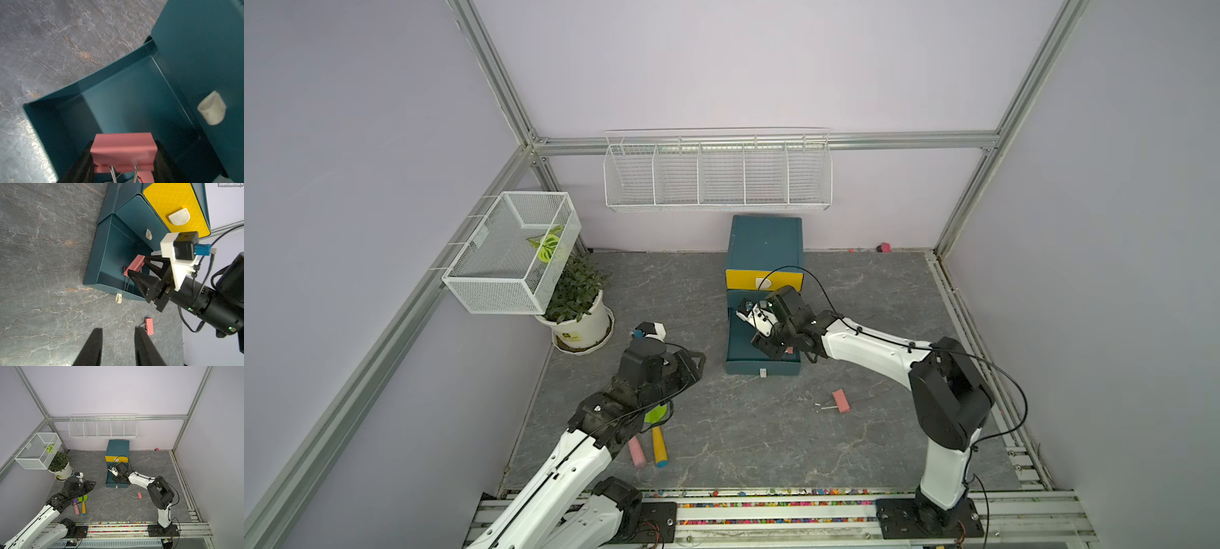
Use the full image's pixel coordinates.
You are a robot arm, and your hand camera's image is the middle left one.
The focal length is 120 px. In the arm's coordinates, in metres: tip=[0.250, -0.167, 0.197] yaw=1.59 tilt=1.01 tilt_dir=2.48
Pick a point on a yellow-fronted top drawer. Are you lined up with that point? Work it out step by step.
Yellow-fronted top drawer: pixel (175, 199)
Where the gripper would land if lowered straight down: (48, 313)
Gap right in the image ≈ 0.133 m
Gap up in the image ≈ 0.193 m
Image right, in the arm's axes = (cos(yaw), sin(yaw)) = (cos(1.59), sin(1.59)) = (-0.019, 1.000)
Image up, in the arm's axes = (-sin(yaw), cos(yaw)) = (-1.000, -0.019)
Move = gap right × image right + gap up × image up = 0.133 × (-0.019, 1.000) + 0.193 × (-1.000, -0.019) = (-0.196, 0.129) m
Target = tip + move = (0.250, -0.167) + (-0.196, 0.129) = (0.054, -0.038) m
Distance to move = √((-0.196)² + 0.129²) = 0.235 m
Lined up (within 0.02 m)? 0.235 ≥ 0.02, so no
